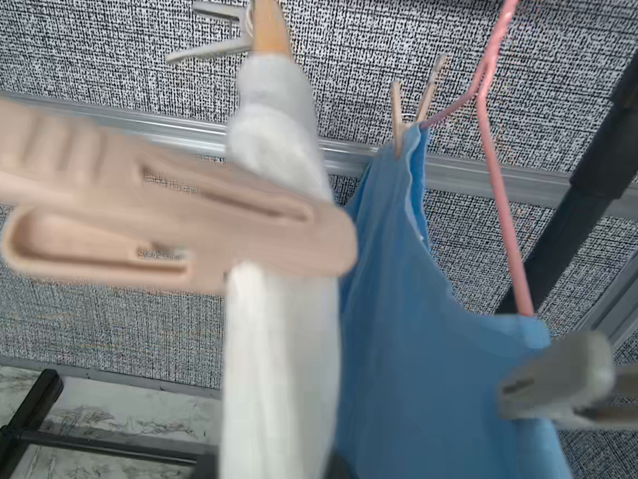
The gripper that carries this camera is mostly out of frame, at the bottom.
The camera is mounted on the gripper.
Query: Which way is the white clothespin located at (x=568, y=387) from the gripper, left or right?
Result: right
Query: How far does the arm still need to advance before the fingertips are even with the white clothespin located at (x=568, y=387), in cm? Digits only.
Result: 0.8
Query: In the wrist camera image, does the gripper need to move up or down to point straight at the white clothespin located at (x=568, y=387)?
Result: up
